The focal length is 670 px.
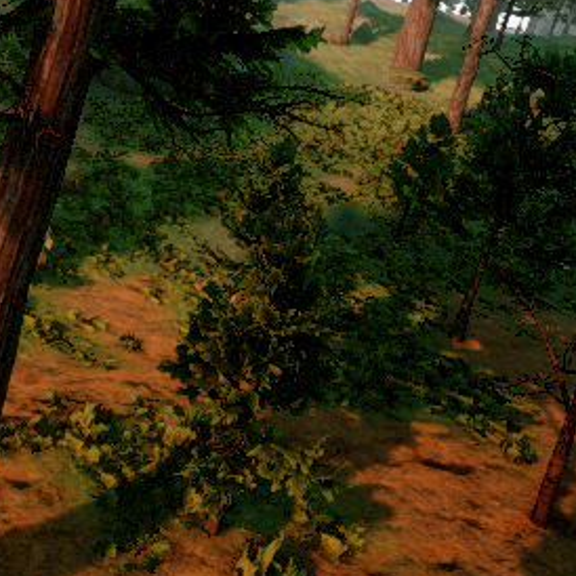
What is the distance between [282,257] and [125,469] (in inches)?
132

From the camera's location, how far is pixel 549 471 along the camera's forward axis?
9404mm

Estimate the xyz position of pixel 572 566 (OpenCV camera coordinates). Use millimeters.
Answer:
(3232, 3105, 9016)

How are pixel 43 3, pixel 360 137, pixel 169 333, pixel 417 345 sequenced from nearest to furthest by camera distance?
1. pixel 43 3
2. pixel 169 333
3. pixel 417 345
4. pixel 360 137

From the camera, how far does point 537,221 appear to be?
13.3 m

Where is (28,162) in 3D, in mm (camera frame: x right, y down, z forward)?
(-1843, -889, 4502)

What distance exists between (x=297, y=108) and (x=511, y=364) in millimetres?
18212

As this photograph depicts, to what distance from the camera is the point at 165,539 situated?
743cm

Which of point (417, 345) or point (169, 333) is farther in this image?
point (417, 345)

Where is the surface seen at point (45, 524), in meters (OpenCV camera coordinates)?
(-2.49, 2.32, 7.08)

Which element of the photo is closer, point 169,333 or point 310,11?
point 169,333

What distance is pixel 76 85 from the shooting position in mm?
4497

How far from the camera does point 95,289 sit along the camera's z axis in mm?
13512

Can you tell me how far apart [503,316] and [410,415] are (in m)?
6.35

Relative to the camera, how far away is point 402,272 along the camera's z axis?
17436 millimetres

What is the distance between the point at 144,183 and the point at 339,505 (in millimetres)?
11897

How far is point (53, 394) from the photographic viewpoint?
929cm

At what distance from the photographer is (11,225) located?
4588 mm

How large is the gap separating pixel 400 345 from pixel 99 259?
654 cm

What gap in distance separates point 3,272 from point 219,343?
2.49 metres

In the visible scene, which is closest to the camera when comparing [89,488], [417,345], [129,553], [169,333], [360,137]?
[129,553]

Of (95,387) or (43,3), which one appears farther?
(95,387)

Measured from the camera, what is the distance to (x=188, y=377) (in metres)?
7.17
